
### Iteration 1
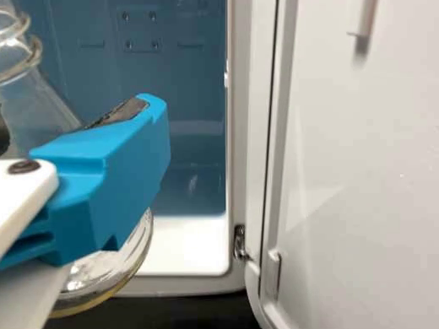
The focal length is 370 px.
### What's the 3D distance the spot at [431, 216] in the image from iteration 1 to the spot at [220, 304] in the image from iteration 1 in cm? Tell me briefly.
About 22 cm, straight-line.

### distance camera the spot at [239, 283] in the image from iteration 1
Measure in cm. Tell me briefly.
Close to 32 cm.


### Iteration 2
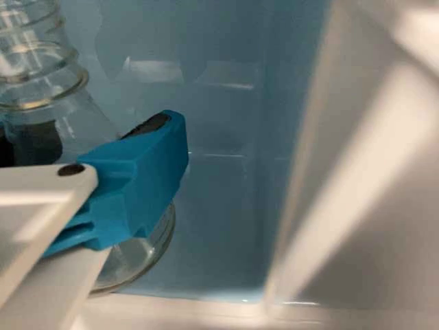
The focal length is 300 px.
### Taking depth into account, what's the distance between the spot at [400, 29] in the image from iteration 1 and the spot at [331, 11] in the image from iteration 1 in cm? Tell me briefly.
Estimated: 4 cm.

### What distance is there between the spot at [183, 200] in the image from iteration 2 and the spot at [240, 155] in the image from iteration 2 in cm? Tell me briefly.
About 6 cm, straight-line.


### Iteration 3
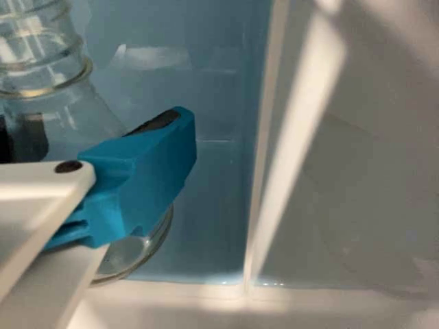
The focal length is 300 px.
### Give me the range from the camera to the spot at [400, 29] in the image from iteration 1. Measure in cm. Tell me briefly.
13 cm.

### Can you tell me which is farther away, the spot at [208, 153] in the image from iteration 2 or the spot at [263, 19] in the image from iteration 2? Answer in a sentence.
My answer is the spot at [208, 153] in the image from iteration 2.


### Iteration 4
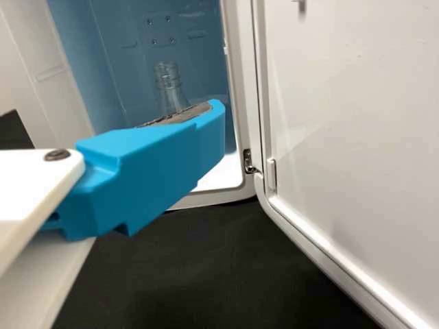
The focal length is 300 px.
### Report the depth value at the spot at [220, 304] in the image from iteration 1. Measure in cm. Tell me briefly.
31 cm from the camera.

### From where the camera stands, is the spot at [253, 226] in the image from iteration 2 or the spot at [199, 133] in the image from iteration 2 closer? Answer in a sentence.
The spot at [253, 226] in the image from iteration 2 is nearer the lens.

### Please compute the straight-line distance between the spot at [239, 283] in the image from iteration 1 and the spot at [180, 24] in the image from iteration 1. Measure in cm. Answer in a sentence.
My estimate is 29 cm.

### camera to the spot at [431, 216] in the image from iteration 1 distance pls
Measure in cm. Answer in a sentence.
It's about 13 cm away.

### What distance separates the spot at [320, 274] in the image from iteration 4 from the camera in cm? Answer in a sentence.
The camera is 28 cm from the spot at [320, 274] in the image from iteration 4.

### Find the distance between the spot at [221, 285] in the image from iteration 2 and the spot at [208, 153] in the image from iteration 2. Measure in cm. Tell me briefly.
Best guess: 11 cm.

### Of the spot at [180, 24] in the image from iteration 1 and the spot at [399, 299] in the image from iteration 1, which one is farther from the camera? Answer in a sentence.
The farther one is the spot at [180, 24] in the image from iteration 1.

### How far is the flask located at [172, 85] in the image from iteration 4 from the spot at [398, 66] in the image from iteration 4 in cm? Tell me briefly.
Close to 42 cm.

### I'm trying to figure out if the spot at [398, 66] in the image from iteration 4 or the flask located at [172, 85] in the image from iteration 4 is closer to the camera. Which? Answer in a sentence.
The spot at [398, 66] in the image from iteration 4 is nearer.

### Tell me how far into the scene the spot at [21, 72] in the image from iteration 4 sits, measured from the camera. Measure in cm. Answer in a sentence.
That's 31 cm.

